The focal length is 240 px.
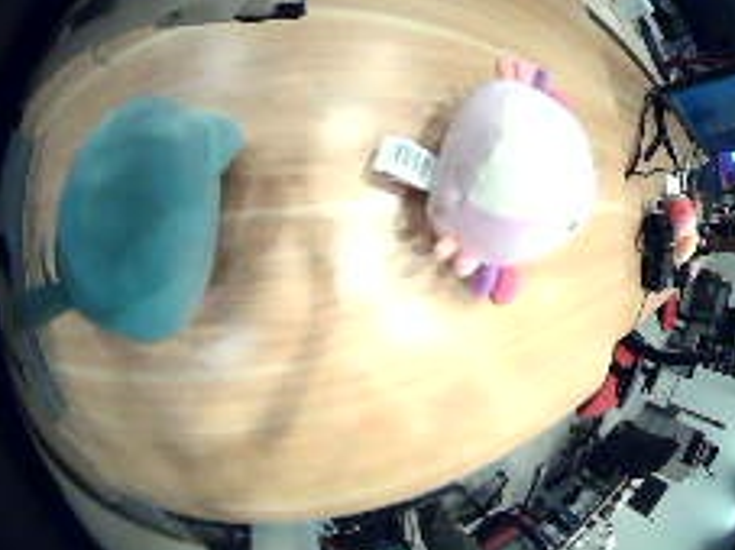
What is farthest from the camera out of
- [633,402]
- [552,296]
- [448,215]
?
[633,402]

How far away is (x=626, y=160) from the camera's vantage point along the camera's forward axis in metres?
0.261

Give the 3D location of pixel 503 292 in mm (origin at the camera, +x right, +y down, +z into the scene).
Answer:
(90, 14, 147)

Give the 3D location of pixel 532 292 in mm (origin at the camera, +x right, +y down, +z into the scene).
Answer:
(162, 22, 207)

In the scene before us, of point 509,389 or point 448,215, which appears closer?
point 448,215

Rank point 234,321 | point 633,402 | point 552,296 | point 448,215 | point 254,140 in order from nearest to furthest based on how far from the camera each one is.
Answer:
1. point 448,215
2. point 254,140
3. point 234,321
4. point 552,296
5. point 633,402

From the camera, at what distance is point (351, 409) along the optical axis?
19.2cm

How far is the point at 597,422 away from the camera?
155.2cm

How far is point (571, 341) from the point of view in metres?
0.237

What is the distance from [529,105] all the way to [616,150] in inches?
12.19

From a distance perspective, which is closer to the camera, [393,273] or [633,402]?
[393,273]

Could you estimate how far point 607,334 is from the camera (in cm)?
26.0

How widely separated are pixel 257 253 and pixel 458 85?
202 millimetres

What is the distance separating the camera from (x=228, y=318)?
6.42 inches

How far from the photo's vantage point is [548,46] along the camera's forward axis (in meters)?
0.155

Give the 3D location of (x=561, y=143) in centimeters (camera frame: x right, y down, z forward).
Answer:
(9.5, -6.6, 8.5)

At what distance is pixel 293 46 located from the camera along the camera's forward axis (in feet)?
0.431

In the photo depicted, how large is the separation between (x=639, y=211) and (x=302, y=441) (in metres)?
0.701

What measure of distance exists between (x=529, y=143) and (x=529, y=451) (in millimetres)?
2339

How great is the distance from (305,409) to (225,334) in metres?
0.083

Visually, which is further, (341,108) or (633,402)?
(633,402)

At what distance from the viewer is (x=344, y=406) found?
0.191 m

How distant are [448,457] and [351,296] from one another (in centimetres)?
21.9
